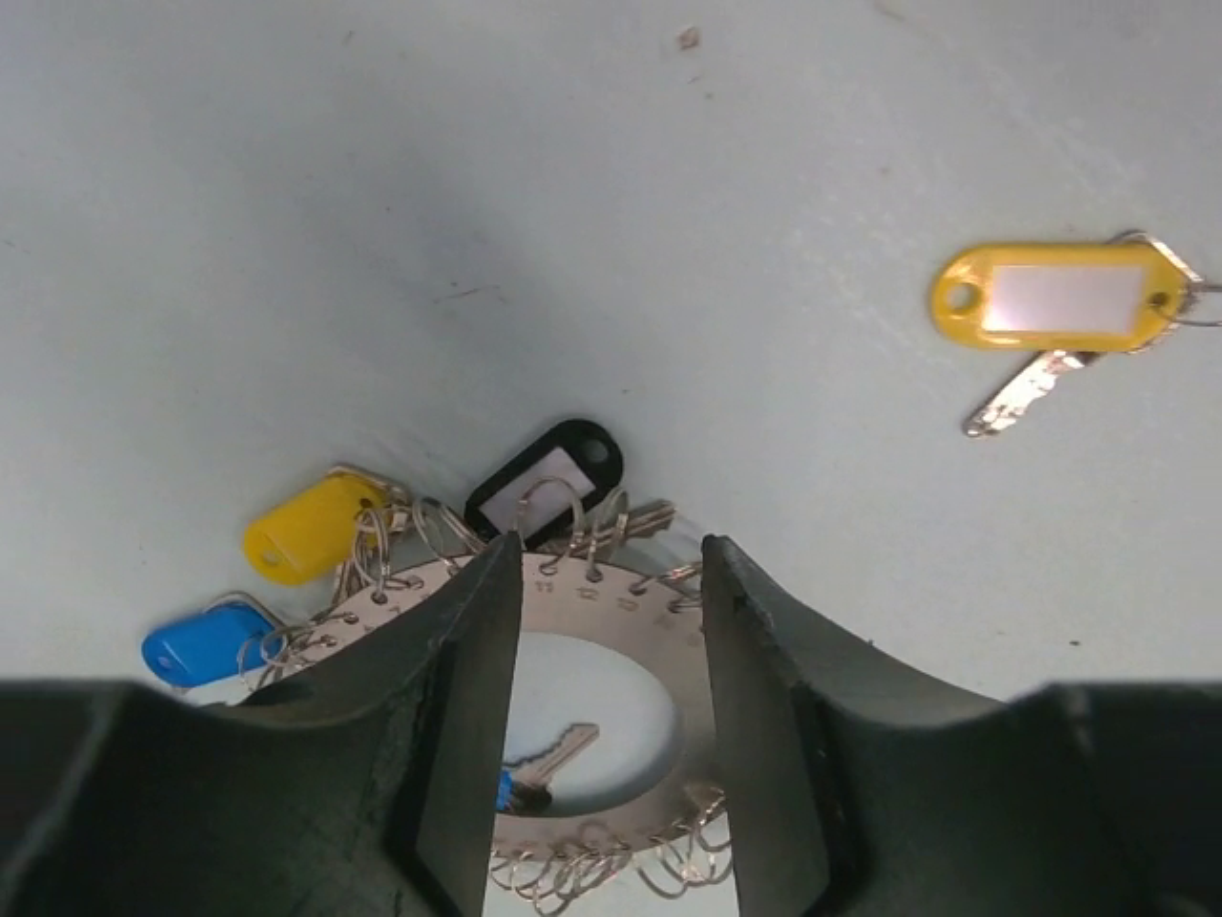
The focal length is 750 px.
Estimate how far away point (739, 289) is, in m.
0.168
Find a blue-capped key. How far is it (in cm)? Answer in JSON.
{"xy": [193, 650], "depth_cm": 22.5}
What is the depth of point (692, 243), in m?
0.164
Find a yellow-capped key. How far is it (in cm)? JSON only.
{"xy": [294, 543], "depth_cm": 20.4}
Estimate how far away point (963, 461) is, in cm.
18.2
